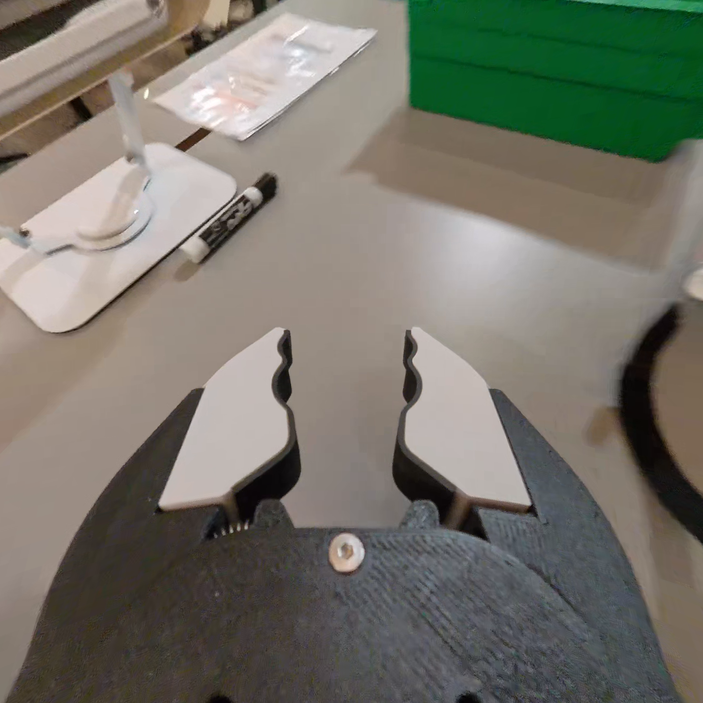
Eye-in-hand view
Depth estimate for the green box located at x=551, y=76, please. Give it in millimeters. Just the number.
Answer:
268
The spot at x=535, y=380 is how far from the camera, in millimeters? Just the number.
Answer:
207
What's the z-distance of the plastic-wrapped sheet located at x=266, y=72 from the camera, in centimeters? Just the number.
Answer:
41.6
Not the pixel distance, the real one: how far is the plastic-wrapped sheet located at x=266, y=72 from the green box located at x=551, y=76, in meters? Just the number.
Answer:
0.366
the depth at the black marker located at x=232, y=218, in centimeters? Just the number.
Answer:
28.1
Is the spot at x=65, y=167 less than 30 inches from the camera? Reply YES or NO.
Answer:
YES.
